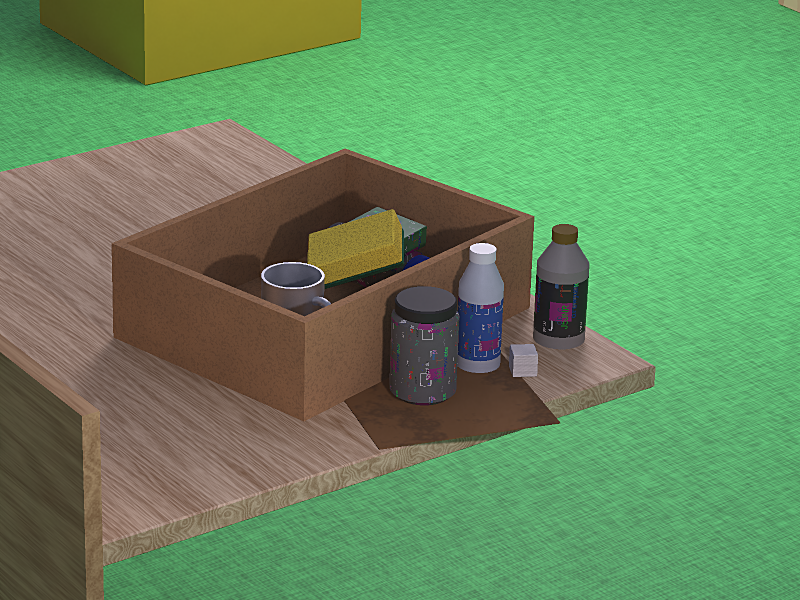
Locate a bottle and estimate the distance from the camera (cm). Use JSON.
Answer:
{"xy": [561, 291], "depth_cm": 314.1}

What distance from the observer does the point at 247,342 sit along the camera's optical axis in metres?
3.015

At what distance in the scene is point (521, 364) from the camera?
309.6 cm

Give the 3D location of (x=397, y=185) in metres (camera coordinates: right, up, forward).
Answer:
(-0.003, 0.140, 3.337)

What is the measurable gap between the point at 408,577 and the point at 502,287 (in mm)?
938

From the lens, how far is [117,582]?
152.88 inches

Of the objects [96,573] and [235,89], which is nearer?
[96,573]

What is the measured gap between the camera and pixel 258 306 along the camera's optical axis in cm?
298.5

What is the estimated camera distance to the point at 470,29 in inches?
236.85

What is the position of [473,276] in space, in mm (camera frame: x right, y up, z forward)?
(83, 26, 3069)

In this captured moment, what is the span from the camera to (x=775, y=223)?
5.099m

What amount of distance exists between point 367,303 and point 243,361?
152 mm

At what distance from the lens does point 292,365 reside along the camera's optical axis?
9.771ft

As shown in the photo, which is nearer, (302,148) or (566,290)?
(566,290)

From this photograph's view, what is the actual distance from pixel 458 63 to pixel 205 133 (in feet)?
6.993

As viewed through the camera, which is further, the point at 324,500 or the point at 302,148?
the point at 302,148

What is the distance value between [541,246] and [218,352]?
1982 mm

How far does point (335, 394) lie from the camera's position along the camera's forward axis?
9.922 ft
